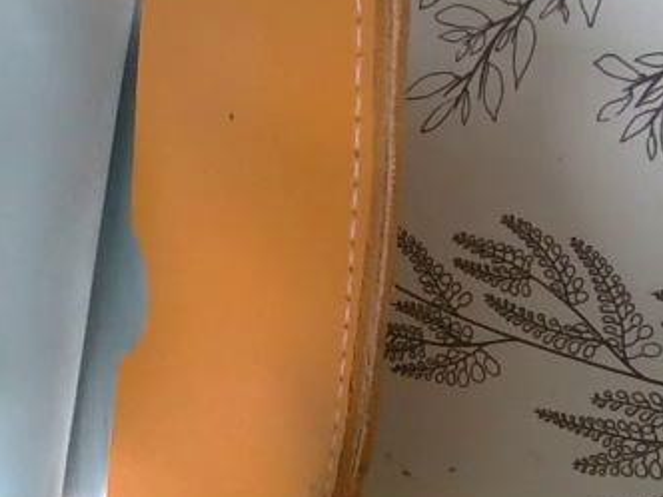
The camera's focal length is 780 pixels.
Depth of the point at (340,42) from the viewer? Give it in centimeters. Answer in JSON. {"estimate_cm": 9.3}
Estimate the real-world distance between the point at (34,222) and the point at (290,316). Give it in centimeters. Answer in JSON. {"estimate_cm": 4.4}
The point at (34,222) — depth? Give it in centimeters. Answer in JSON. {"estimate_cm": 11.6}
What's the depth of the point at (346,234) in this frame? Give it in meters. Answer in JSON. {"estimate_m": 0.094}
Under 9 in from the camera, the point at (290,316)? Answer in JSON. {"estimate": true}
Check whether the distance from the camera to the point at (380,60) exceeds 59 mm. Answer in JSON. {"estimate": true}
